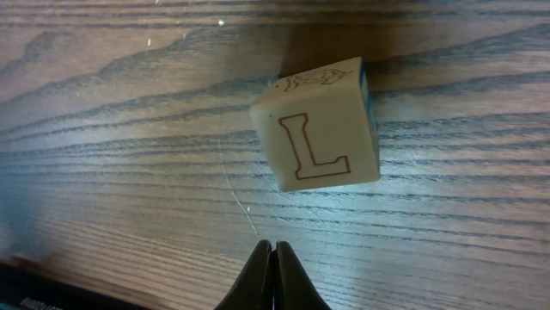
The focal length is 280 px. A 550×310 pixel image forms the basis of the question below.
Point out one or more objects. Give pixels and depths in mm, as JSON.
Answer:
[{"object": "cream block", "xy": [322, 129], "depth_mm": 74}]

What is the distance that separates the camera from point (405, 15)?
8.2 cm

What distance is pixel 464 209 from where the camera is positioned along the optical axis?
0.345ft

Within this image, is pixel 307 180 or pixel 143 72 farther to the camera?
pixel 143 72

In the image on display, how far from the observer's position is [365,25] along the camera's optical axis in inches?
3.38

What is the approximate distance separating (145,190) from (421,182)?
0.136 metres

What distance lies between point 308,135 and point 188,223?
0.355 ft

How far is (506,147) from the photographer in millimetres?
91

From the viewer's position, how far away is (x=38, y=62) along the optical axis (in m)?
0.131

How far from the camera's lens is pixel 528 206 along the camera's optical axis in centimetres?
9.8

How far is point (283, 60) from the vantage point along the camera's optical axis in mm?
98

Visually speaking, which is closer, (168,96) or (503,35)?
(503,35)

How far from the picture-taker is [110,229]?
0.183 meters

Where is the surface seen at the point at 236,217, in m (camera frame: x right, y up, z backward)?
(-0.018, -0.033, -0.143)

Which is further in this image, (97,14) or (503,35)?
(97,14)

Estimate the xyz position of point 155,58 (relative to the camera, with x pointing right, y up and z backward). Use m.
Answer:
(-0.048, 0.038, -0.112)

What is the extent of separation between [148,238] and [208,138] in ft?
0.306

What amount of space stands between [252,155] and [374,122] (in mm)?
53
